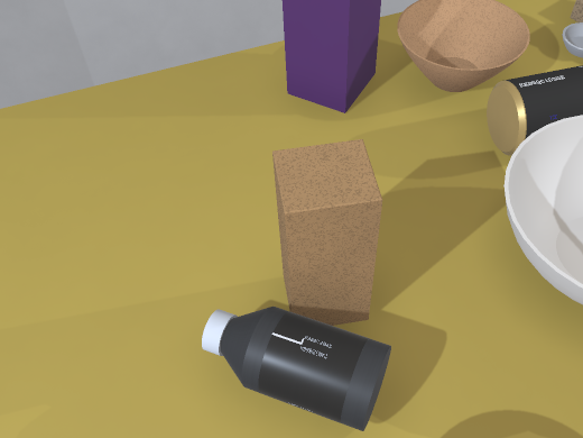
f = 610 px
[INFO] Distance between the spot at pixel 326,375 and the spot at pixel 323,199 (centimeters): 10.9cm
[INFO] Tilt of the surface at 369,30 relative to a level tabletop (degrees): 90 deg
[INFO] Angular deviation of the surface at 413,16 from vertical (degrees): 29 deg
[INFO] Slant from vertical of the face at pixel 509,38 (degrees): 34 deg
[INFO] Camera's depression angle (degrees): 50 deg
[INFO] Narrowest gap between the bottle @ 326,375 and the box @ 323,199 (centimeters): 0.4cm
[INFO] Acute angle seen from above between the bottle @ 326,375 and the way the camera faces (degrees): 64 deg
